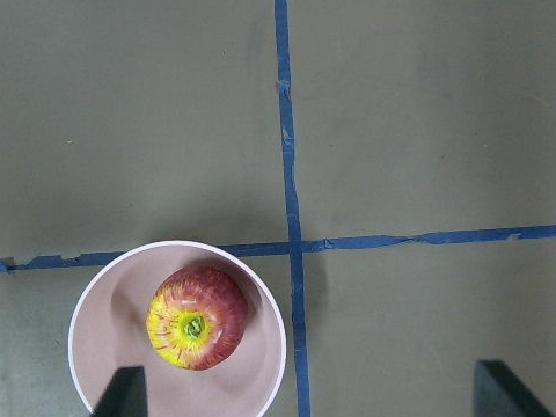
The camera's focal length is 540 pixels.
depth at the point at (x=23, y=31) = 412 mm.
the point at (x=387, y=377) camera distance = 440 mm.
the point at (x=387, y=377) / the point at (x=23, y=31) distance = 399 mm.
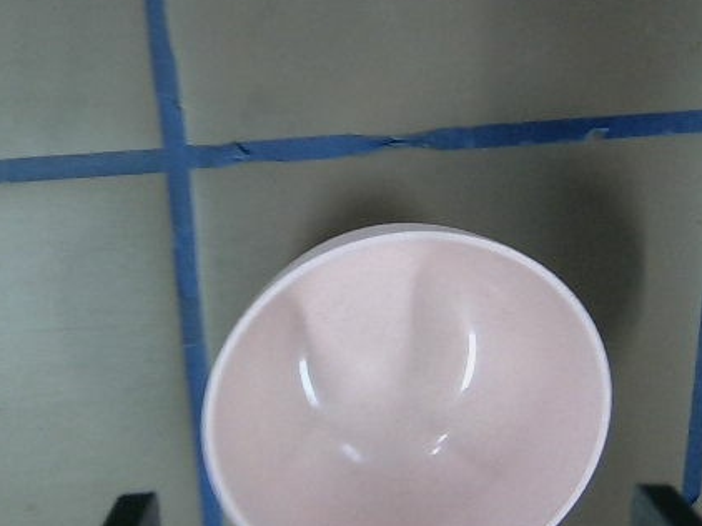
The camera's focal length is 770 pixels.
depth at the point at (x=435, y=342) = 341 mm.
the point at (x=430, y=195) camera distance = 323 mm.
the point at (x=619, y=268) / the point at (x=170, y=267) distance = 195 mm.
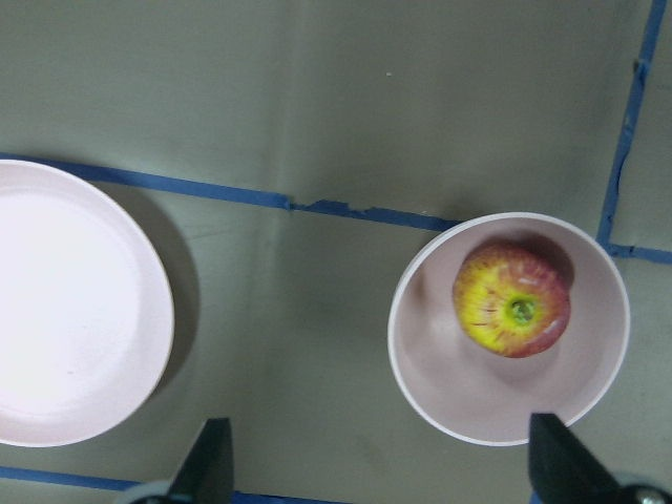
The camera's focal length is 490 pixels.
depth at the point at (x=651, y=125) = 340 mm.
the point at (x=429, y=369) camera distance = 350 mm.
the point at (x=429, y=369) / the point at (x=434, y=139) distance = 163 mm.
